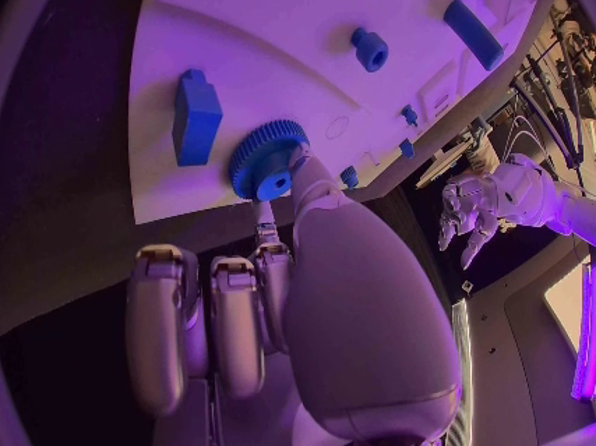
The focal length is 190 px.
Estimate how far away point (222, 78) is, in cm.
6.7
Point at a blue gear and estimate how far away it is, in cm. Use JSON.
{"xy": [258, 167], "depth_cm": 11.8}
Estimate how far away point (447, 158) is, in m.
1.219
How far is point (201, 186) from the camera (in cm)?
12.2
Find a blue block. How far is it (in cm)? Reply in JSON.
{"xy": [197, 119], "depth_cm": 5.1}
